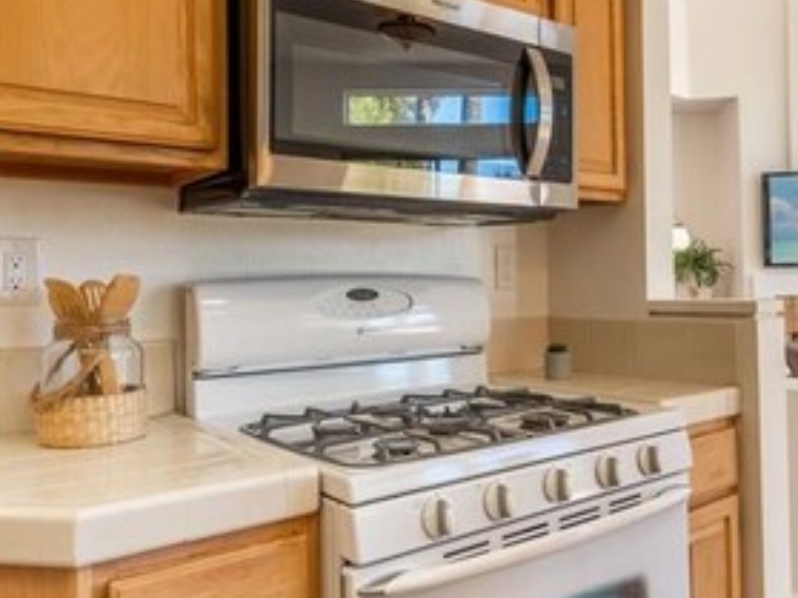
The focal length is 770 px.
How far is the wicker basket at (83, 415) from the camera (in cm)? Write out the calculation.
Edge pixels: (33, 428), (149, 415)
Physical span ≈ 18.1 cm
Span in the image = sqrt((149 - 33)^2 + (428 - 415)^2) = 117 px
Distance from the camera = focal length * physical span / span in the image = 770 * 18.1 / 117 = 119.1 cm
